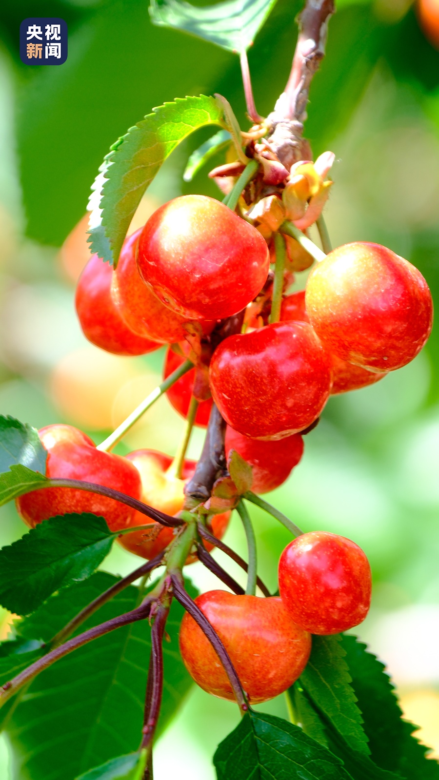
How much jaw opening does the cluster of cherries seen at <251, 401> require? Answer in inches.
approx. 2.6 inches
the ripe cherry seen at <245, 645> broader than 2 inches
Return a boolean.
false
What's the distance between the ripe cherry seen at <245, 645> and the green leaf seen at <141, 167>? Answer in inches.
approx. 3.5 inches
